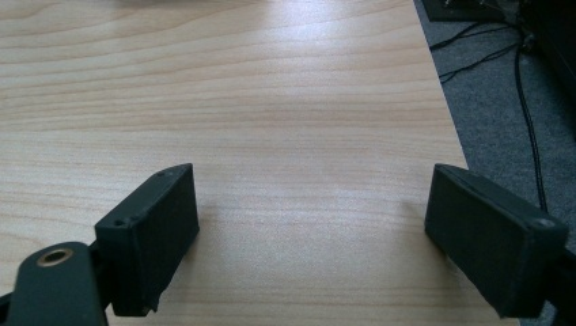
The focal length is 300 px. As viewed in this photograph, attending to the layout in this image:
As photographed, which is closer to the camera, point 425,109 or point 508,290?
point 508,290

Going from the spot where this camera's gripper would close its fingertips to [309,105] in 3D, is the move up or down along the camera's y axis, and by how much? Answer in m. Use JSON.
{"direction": "up", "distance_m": 0.031}

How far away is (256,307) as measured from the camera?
9.0 centimetres

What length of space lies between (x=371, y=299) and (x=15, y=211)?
12.6 cm

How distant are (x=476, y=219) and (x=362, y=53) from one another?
100mm

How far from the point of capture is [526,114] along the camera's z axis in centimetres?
96.2

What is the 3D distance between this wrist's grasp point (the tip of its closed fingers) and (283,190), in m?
0.012

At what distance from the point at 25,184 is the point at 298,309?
110 millimetres

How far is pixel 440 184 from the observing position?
0.265ft

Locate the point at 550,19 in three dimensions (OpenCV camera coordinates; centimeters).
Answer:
(94.9, -51.5, 106.0)

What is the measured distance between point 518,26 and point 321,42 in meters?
1.446

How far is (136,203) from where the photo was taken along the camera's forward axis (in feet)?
0.215

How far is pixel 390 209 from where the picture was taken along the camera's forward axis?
4.14 inches

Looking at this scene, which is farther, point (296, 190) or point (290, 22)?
point (290, 22)

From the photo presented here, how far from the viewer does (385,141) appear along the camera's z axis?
0.119m

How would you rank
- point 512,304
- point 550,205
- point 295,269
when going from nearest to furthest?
point 512,304 → point 295,269 → point 550,205

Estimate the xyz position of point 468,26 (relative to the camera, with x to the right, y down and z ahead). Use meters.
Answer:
(0.728, -0.550, 1.181)

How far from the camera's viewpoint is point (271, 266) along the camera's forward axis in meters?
0.096

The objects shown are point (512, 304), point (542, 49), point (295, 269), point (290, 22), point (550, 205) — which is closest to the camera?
point (512, 304)

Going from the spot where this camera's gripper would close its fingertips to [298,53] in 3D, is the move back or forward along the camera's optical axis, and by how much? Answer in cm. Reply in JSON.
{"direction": "forward", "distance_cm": 3.0}

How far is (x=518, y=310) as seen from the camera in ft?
0.199

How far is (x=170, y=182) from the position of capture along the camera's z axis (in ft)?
0.245

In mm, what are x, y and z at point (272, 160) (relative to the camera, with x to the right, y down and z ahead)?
(-6, -1, 115)

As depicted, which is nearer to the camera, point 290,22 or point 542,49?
point 290,22

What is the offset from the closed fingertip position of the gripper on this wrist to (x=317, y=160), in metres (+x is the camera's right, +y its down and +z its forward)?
(0.003, -0.007, 0.002)

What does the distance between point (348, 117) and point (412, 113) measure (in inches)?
1.09

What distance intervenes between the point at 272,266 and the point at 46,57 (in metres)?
0.147
